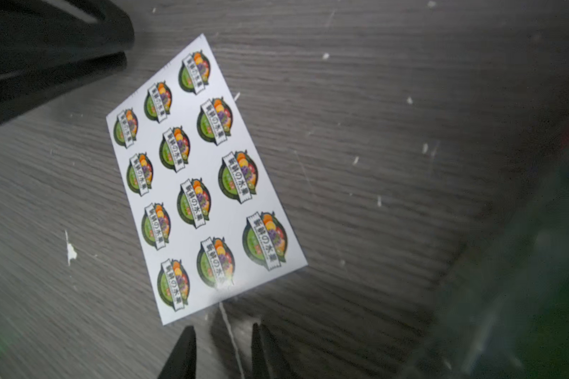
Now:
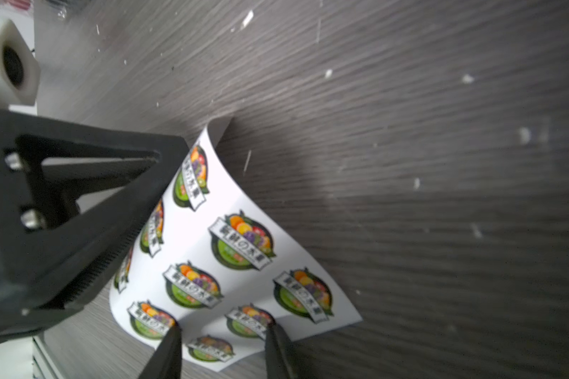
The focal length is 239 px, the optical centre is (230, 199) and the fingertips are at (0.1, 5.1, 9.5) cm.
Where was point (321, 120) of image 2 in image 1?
[307, 90]
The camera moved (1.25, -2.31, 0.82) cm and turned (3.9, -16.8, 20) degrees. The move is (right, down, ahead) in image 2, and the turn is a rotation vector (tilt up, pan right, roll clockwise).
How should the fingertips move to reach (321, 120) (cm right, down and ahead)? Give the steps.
In image 1: (307, 90)
Lens distortion: small
Without the rotation = (307, 90) rotated by (-3.9, 16.8, -20) degrees = (343, 63)
Disparity in y = 63 - 120 = -57 px
Pixels from centre = 63 - 199 = -136 px
Depth = (focal length × move down - pixels from centre × move ahead) / disparity = (239 × (-2.31) - (-136) × 0.82) / (-57) = (-552.09 - (-111.52)) / (-57) = -440.57 / (-57) = 7.7 cm
Right of the camera ≈ 3.0 cm
Down from the camera ≈ -2.4 cm
Offset = (right, down, depth) - fingertips = (3.0, -2.4, 7.7) - (0.1, 5.1, 9.5) = (2.9, -7.5, -1.8) cm
Would closing now pinch that exact spot? no
